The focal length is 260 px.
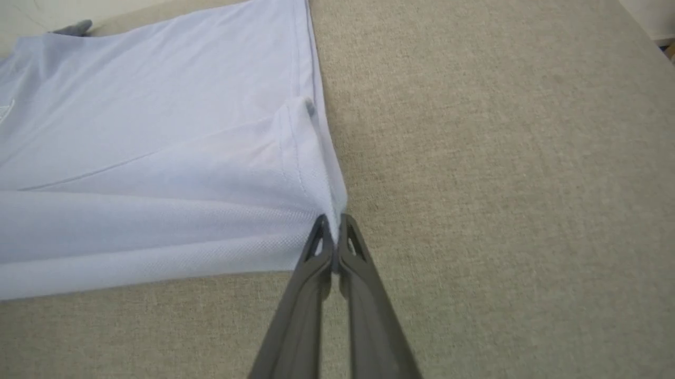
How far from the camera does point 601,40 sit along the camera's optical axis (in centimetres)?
20.5

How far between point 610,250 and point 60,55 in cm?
48.6

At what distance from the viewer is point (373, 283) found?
6.9 cm

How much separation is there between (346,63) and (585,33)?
206 mm

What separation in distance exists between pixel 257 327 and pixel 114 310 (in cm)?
10.1

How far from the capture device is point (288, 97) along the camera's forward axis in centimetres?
19.7

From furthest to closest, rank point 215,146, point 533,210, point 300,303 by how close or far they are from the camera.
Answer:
point 215,146
point 533,210
point 300,303

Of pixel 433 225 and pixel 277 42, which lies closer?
pixel 433 225

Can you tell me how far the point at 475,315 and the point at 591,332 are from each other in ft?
0.21

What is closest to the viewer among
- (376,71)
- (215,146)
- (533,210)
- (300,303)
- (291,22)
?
(300,303)

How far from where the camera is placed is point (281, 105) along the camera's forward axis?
19.0cm

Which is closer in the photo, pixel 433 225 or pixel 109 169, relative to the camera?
pixel 433 225

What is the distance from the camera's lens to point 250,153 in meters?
0.17

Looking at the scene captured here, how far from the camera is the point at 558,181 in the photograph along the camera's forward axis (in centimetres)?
16.2

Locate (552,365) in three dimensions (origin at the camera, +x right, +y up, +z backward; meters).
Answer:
(0.119, -0.098, -0.136)

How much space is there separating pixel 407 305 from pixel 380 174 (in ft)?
0.27

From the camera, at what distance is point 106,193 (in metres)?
0.18

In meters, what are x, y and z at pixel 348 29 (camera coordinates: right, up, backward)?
(0.011, 0.144, -0.232)

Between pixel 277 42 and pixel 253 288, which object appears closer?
pixel 253 288

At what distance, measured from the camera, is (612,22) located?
213 millimetres

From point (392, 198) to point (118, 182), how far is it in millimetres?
195

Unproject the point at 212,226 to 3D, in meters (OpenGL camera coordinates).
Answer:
(-0.075, -0.023, -0.157)

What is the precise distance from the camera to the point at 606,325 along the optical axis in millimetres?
136
